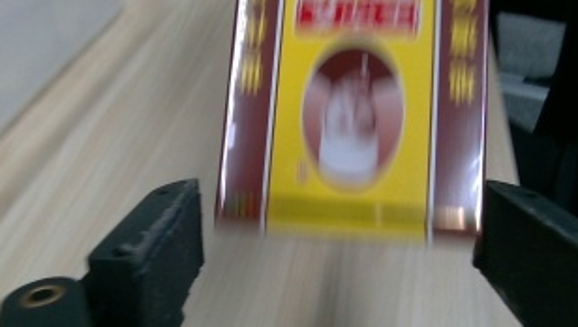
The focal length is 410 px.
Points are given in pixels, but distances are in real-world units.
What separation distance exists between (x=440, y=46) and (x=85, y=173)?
0.168 meters

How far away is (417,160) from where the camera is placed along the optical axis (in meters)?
0.109

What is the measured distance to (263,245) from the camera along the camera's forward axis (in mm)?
179

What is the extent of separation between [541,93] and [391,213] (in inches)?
61.53

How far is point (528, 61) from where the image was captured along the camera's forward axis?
1521 millimetres

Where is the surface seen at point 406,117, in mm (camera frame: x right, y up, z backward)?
(32, 12, -111)

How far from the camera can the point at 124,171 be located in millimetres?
201

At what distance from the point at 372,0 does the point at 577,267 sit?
84mm

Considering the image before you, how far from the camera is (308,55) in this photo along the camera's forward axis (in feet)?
0.380

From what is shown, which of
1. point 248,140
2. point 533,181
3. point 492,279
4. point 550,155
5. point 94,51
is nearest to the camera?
point 492,279

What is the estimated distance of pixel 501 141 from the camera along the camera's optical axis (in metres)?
0.234

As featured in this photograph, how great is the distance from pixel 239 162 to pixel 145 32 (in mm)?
209

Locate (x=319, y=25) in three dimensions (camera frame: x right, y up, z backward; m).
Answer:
(0.009, 0.039, -0.117)

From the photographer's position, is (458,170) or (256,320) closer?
(458,170)

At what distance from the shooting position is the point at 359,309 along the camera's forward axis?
0.162 meters

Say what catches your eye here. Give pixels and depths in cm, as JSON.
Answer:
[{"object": "box", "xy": [353, 96], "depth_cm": 11.3}]

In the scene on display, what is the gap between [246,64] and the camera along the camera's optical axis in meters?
0.117

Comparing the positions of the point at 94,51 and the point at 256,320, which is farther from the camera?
the point at 94,51
